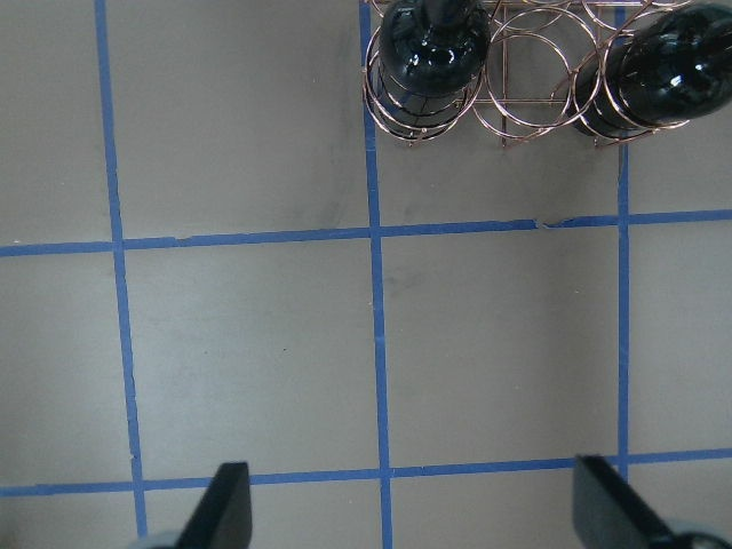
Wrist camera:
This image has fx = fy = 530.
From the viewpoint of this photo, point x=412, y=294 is 20.1 inches away.
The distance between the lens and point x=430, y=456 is 20.7 inches.
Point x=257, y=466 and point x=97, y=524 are 6.8 inches apart.
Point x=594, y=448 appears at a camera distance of 20.8 inches.
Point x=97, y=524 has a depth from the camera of 20.8 inches.
